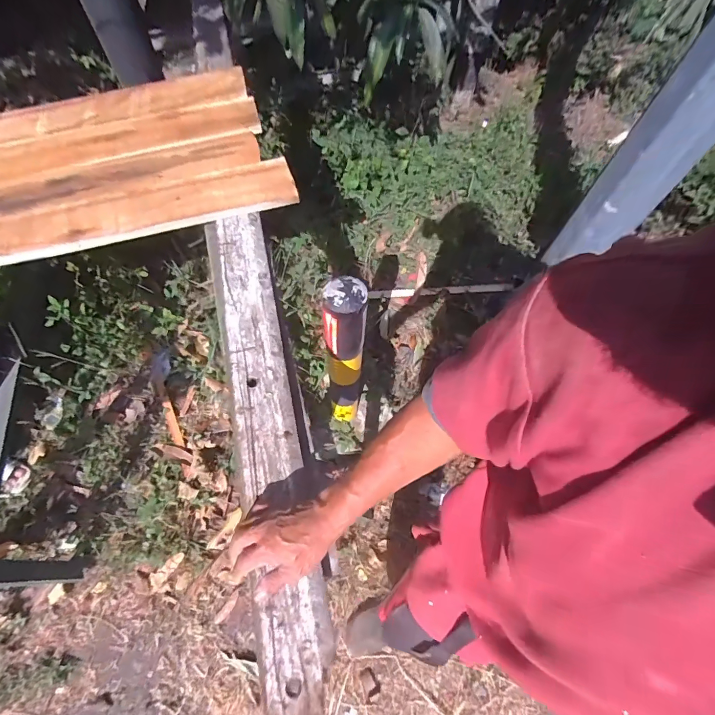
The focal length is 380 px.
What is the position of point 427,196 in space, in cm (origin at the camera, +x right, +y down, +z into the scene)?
(31.9, -74.0, 182.4)

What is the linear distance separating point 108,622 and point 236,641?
15.56 inches

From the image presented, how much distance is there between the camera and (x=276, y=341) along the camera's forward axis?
663mm

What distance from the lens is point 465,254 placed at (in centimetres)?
173.8

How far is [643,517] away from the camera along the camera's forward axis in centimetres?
19.1

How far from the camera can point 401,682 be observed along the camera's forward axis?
1.109m

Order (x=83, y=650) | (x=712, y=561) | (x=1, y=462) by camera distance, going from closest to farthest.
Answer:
(x=712, y=561) < (x=83, y=650) < (x=1, y=462)

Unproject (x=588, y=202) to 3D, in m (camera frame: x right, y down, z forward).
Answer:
(0.700, -0.470, 1.221)

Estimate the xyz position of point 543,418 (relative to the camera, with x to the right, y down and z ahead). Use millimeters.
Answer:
(104, 35, 220)

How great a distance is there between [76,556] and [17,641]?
0.852 feet

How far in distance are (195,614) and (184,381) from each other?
0.793 m

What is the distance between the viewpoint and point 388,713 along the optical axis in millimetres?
1074

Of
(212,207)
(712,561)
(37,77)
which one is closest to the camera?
(712,561)

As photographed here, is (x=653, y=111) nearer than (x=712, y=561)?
No

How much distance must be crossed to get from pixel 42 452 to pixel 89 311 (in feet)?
1.810

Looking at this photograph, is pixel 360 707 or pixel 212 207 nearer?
pixel 212 207

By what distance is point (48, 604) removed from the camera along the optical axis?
1.101 m

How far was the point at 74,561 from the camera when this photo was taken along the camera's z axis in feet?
3.681

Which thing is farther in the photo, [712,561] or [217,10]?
[217,10]

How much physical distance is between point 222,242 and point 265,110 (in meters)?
1.707

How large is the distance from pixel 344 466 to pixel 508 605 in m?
1.004

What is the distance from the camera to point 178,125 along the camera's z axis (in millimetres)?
891

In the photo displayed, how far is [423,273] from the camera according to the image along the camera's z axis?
66.80 inches
